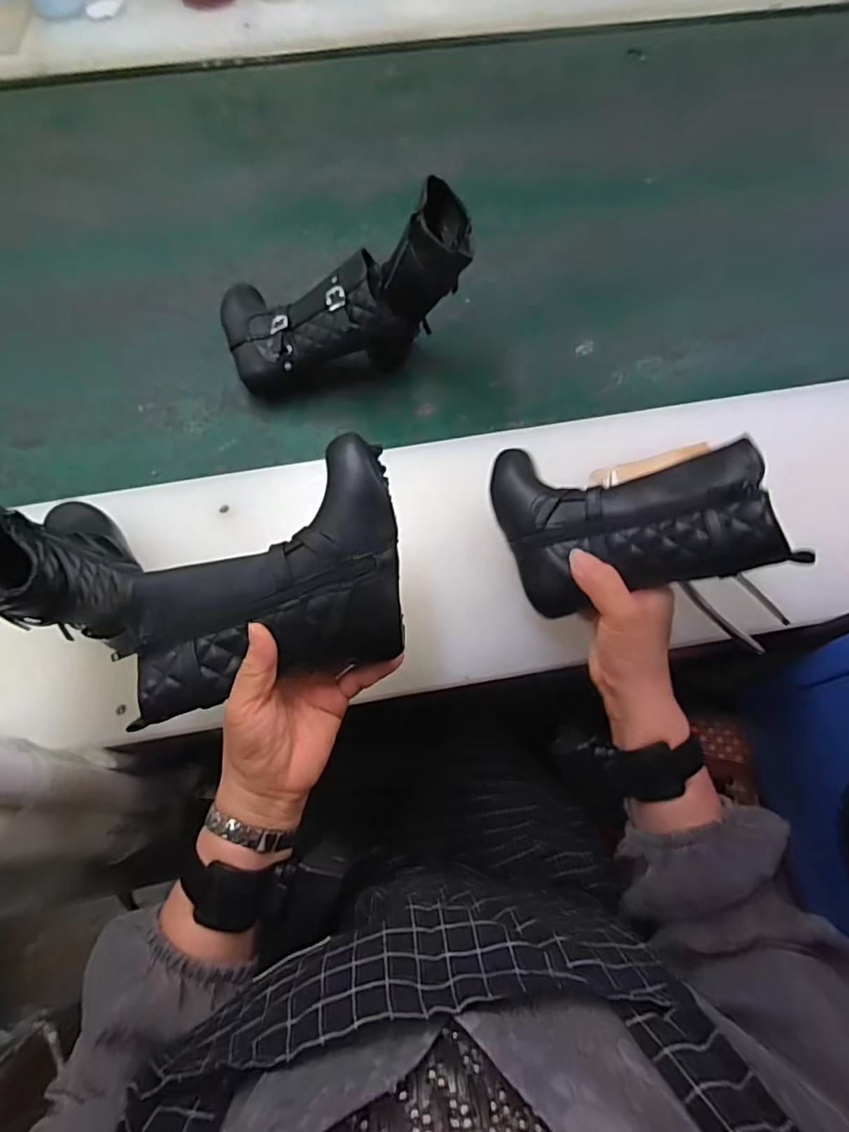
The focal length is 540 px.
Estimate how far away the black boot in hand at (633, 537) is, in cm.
42.5
